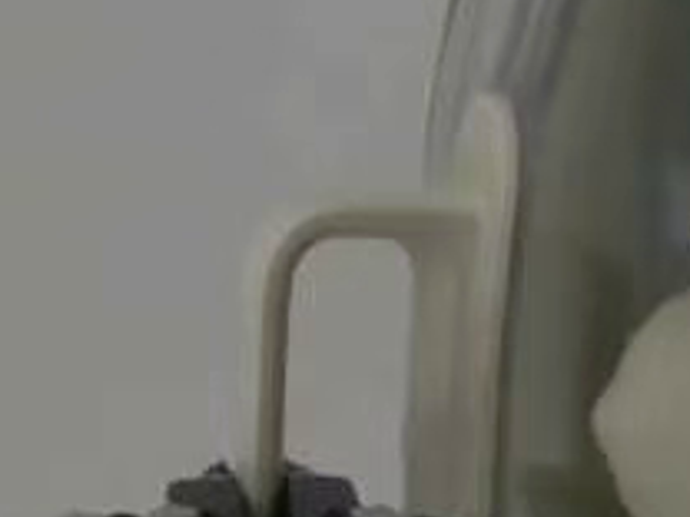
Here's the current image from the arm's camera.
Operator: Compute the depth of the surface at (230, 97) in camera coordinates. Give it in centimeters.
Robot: Along the camera's viewing axis, the surface at (230, 97) is 45.5 cm out.
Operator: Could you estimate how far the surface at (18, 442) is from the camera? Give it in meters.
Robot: The camera sees the surface at (18, 442) at a depth of 0.462 m.
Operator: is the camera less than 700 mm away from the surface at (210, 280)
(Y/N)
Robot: Y.
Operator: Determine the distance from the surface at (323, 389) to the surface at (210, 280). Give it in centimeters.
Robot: The Euclidean distance from the surface at (323, 389) to the surface at (210, 280) measures 7.7 cm.
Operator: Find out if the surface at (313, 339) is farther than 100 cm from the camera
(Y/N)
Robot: N.
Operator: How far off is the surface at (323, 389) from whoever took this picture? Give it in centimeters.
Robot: The camera sees the surface at (323, 389) at a depth of 50.0 cm.
